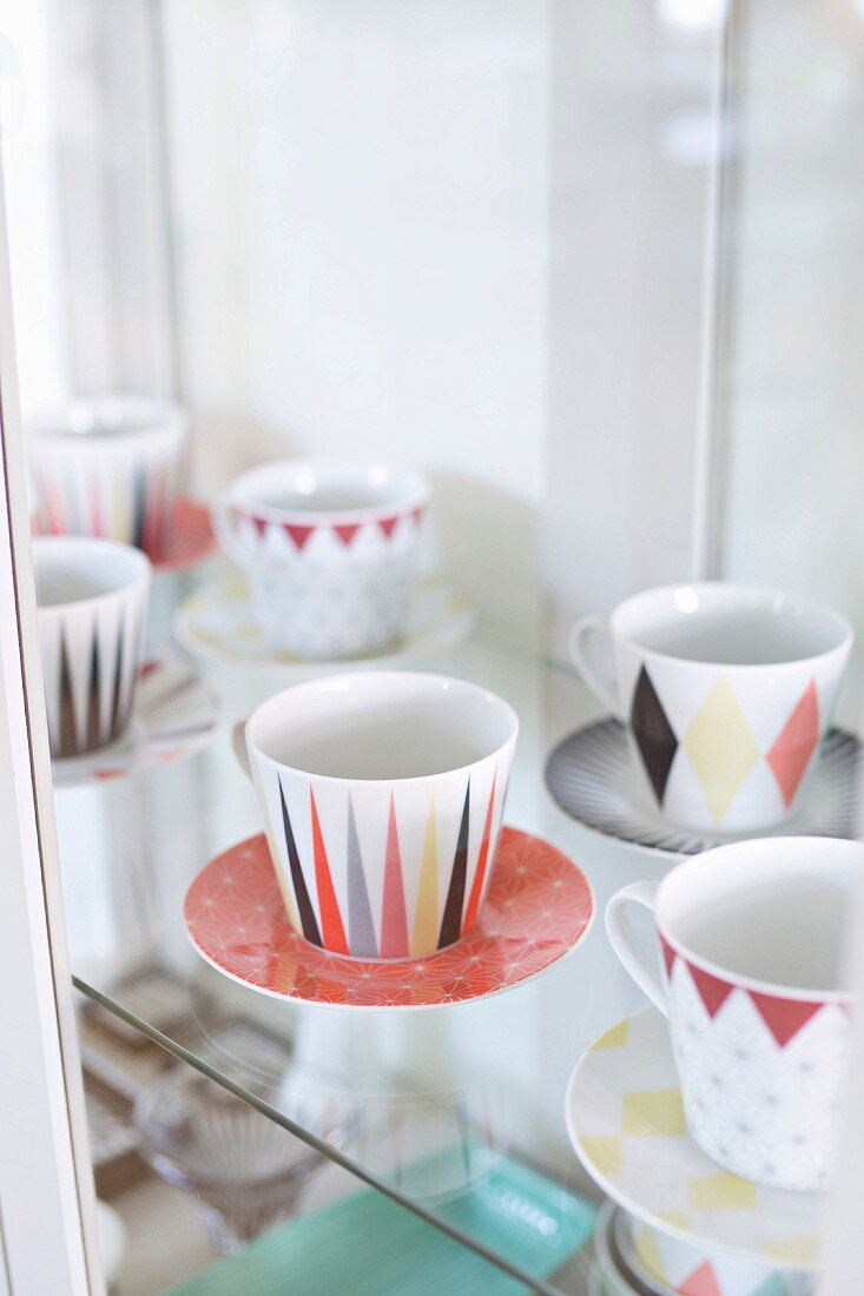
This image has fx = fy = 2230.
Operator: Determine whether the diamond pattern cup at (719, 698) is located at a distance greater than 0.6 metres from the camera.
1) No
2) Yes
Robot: 2
